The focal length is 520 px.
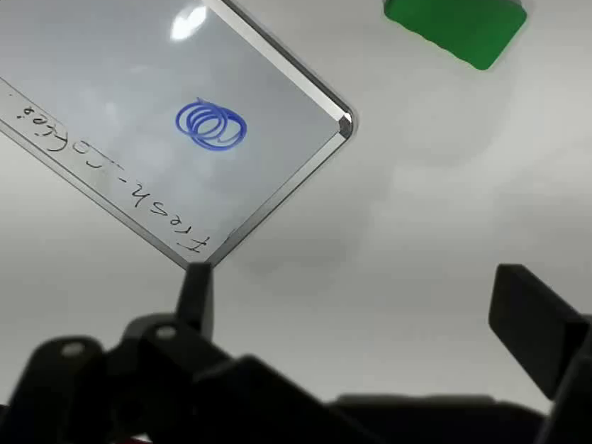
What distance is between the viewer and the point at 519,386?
0.661m

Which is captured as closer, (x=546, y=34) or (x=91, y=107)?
(x=546, y=34)

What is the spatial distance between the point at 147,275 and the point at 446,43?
434 mm

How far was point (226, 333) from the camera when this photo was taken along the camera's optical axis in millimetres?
691

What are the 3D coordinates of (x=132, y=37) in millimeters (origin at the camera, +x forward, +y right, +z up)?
(492, -158, 179)

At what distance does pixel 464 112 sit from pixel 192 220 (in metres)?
0.310

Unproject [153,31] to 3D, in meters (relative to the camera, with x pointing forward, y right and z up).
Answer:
(0.487, -0.136, 0.182)

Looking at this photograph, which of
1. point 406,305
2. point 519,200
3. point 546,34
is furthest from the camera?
point 406,305

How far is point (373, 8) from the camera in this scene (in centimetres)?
45.7

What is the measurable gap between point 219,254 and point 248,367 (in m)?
0.532

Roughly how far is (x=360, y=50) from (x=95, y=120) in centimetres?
28.5

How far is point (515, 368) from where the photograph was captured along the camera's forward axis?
2.120 ft

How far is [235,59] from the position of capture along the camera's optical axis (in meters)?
0.492

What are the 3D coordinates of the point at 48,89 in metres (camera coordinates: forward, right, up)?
(0.531, -0.261, 0.141)

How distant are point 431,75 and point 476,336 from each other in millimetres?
317

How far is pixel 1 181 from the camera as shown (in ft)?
1.983

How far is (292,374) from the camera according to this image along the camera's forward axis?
0.712 m

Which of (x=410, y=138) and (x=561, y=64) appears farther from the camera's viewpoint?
(x=410, y=138)

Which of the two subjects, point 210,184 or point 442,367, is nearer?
point 210,184

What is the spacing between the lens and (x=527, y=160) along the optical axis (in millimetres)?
509

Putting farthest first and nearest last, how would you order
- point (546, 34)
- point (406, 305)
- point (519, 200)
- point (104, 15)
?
point (406, 305) → point (519, 200) → point (104, 15) → point (546, 34)

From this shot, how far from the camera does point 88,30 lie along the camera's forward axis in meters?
0.494

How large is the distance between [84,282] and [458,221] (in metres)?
0.471
